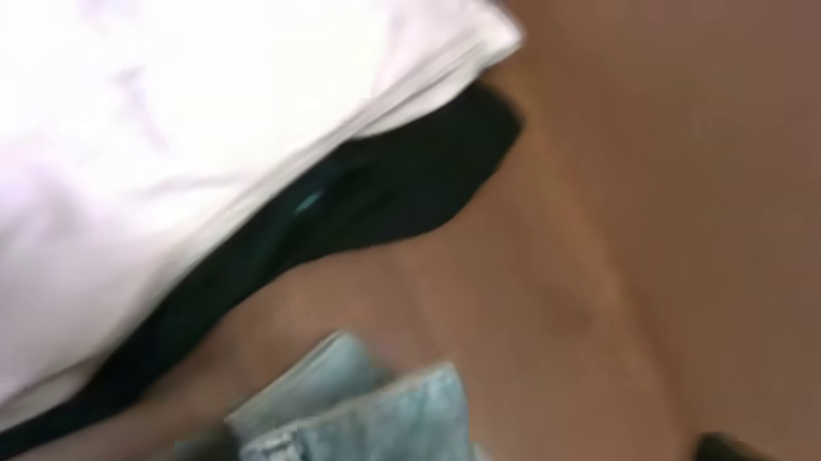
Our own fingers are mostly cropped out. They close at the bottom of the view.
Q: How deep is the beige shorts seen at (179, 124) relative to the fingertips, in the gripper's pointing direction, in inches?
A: About 5.2 in
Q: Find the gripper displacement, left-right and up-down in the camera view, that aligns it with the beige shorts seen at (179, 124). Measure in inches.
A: Left by 4.6 in and up by 1.6 in
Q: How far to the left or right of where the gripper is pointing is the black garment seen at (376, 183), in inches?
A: Left by 2.0 in
